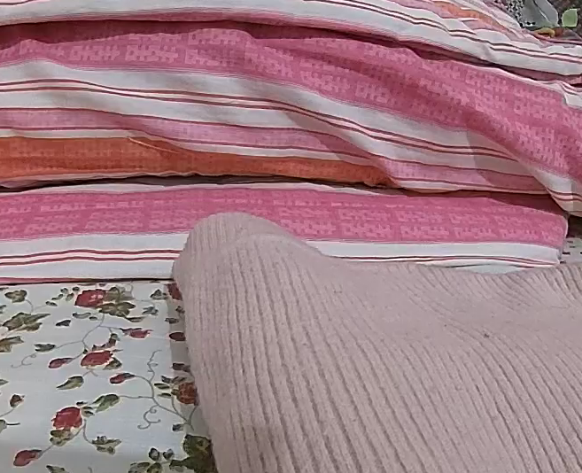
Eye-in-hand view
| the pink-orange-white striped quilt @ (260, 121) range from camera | 36 cm |
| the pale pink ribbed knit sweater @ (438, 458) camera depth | 12 cm |
